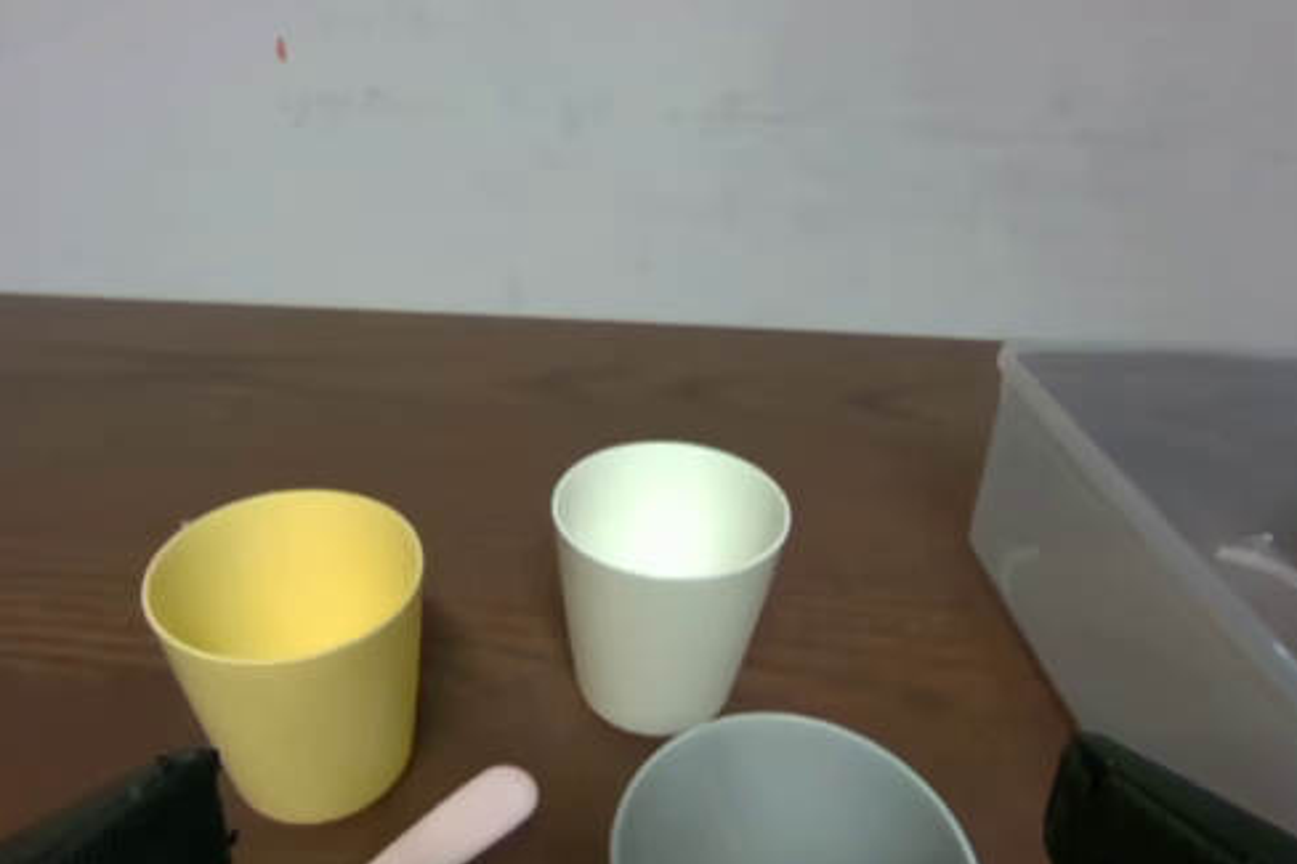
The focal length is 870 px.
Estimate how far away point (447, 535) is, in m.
0.398
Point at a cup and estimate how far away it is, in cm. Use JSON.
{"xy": [280, 583], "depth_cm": 28.3}
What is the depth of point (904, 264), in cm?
57.4
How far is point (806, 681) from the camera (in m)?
0.333
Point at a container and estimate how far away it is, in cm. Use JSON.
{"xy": [1218, 533], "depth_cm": 41.6}
